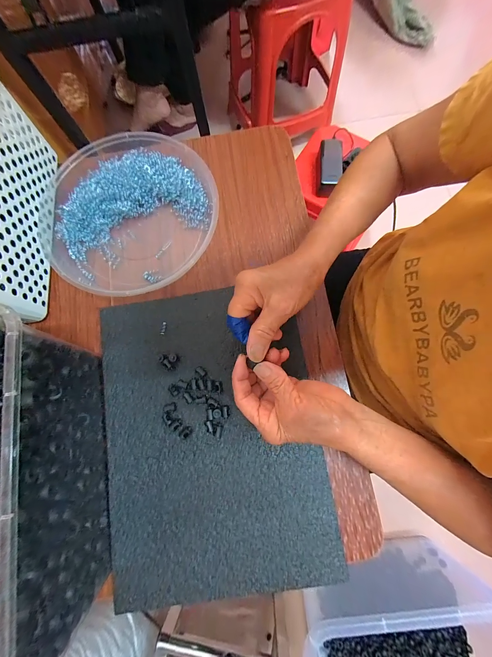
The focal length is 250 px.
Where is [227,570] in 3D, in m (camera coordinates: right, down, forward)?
(-0.019, 0.255, 0.262)

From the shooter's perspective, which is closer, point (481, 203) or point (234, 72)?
point (481, 203)

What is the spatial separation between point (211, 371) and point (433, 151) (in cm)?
34.3

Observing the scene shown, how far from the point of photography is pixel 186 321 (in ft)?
1.044

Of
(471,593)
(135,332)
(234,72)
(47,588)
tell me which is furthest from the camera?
(234,72)

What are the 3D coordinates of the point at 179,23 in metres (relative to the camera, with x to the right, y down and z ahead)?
(-0.224, -1.030, 0.840)

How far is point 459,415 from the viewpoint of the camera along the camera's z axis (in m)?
0.223

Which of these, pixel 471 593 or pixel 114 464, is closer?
pixel 114 464

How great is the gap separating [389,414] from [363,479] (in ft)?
0.277

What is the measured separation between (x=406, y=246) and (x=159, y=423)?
344 millimetres

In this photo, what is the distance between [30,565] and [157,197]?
39.8 cm

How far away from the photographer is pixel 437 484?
23.6cm

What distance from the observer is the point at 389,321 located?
29.3cm

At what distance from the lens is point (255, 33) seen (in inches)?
27.51

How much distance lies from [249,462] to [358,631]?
0.493 m

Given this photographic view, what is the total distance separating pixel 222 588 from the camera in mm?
260

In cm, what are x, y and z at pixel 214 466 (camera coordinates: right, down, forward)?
(-3.6, 15.8, 28.4)

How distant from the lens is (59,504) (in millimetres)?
215

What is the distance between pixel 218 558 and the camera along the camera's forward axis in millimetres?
264

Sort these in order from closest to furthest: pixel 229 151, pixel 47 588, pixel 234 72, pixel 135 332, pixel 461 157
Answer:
pixel 47 588 < pixel 461 157 < pixel 135 332 < pixel 229 151 < pixel 234 72

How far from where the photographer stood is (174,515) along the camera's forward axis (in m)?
0.276

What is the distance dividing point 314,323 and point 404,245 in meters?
0.130
